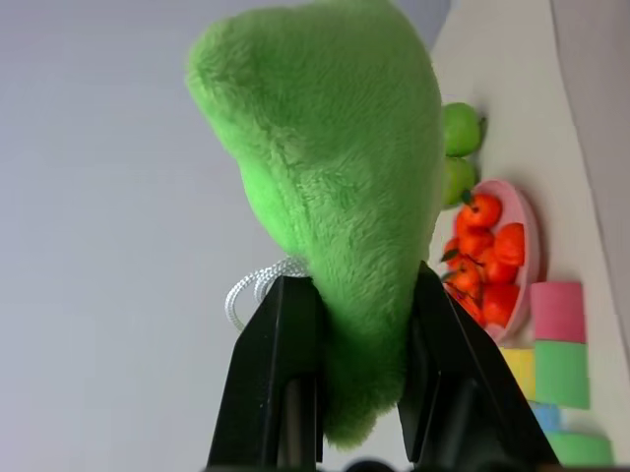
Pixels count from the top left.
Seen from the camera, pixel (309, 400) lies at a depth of 62 mm.
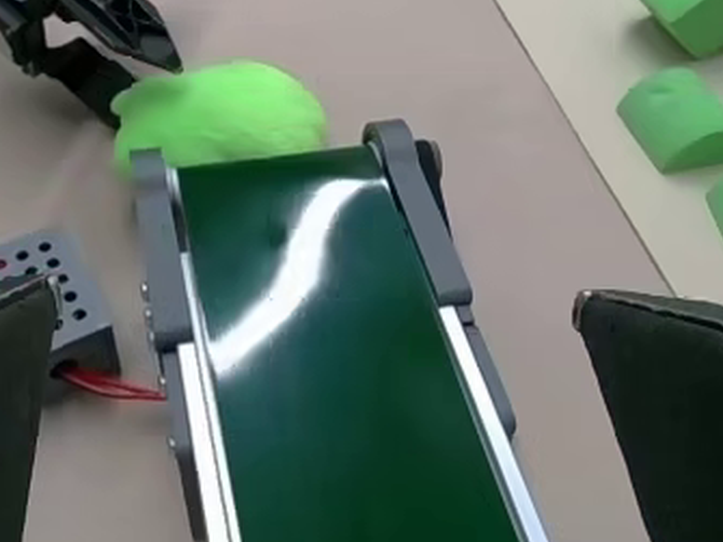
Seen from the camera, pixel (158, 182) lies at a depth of 308 mm.
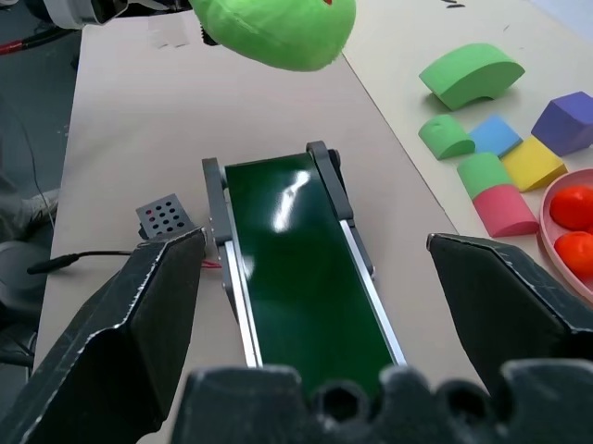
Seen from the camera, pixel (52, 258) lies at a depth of 336 mm.
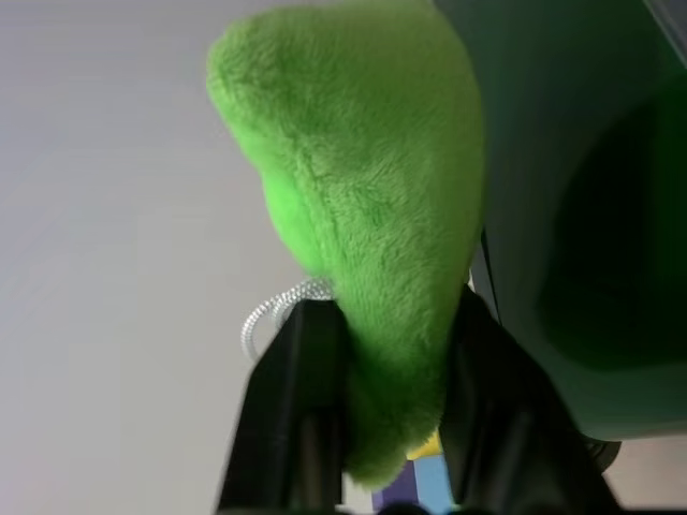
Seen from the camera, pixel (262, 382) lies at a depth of 64 mm.
